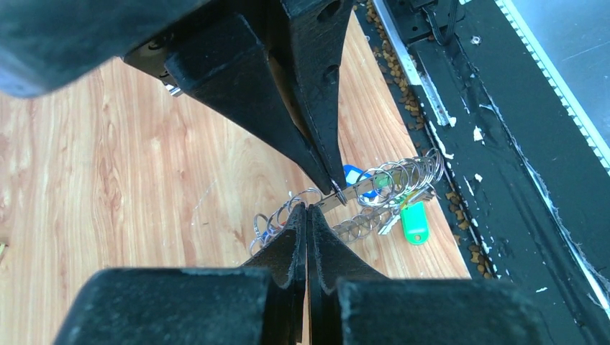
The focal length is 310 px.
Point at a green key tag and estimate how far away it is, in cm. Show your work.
Location: (413, 219)
Edge pixels: (402, 227), (427, 221)
Span in the image = sqrt((427 - 402)^2 + (227 - 221)^2) = 26 px
Real span: about 2.3 cm
Distance from the camera = focal length * real span / span in the image = 310 * 2.3 / 26 = 27.4 cm
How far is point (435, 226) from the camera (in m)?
0.289
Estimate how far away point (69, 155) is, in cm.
43.5
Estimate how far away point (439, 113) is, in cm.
32.0
